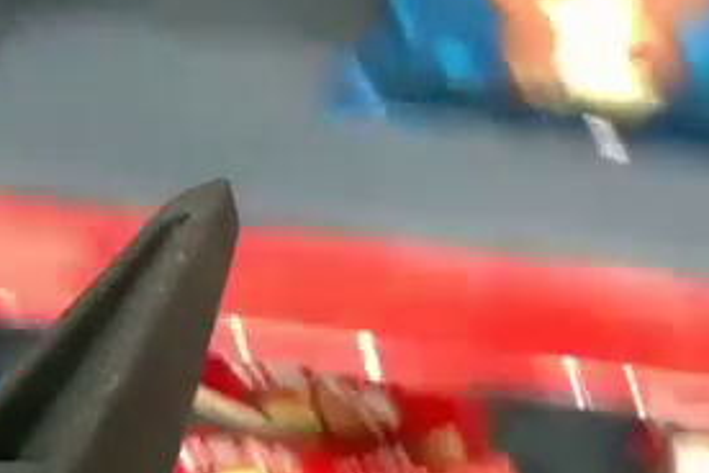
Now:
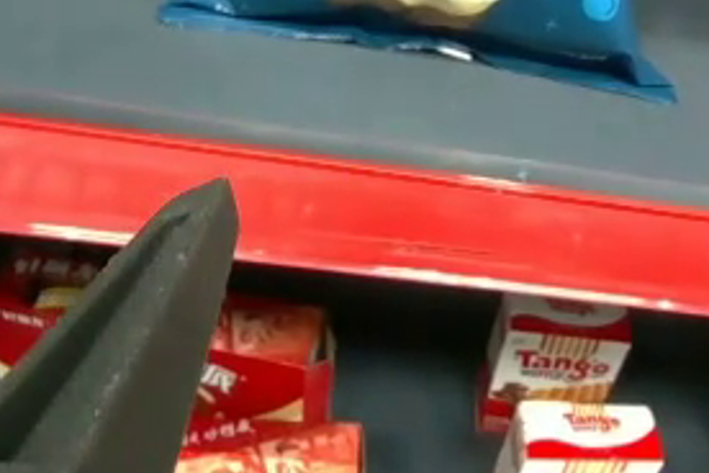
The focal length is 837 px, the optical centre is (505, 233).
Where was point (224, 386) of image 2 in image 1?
[387, 412]
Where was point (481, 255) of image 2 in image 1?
[625, 351]
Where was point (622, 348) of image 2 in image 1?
out of view
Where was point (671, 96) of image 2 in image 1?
out of view
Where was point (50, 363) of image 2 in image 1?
on the gripper
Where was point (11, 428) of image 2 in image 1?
on the gripper
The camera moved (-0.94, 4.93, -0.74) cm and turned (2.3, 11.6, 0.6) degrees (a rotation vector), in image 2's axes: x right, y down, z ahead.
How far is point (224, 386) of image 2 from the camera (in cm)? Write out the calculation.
In image 1: (387, 412)
Lens distortion: small
With the camera's turn undone = (387, 412) rotated by (-2.3, -11.6, -0.6) degrees = (207, 460)
Disparity in y = 460 - 386 = 74 px
Pixels from centre = 460 - 233 = 227 px
Depth = (focal length * move down - pixels from centre * move ahead) / disparity = (837 * 4.93 - 227 * (-0.74)) / 74 = (4126.41 - (-167.98)) / 74 = 4294.39 / 74 = 58.0 cm
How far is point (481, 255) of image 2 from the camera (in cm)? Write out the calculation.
In image 1: (625, 351)
Lens distortion: small
With the camera's turn undone = (625, 351) rotated by (-2.3, -11.6, -0.6) degrees = (456, 384)
Disparity in y = 384 - 255 = 129 px
Pixels from centre = 384 - 233 = 151 px
Depth = (focal length * move down - pixels from centre * move ahead) / disparity = (837 * 4.93 - 151 * (-0.74)) / 129 = (4126.41 - (-111.74)) / 129 = 4238.15 / 129 = 32.9 cm
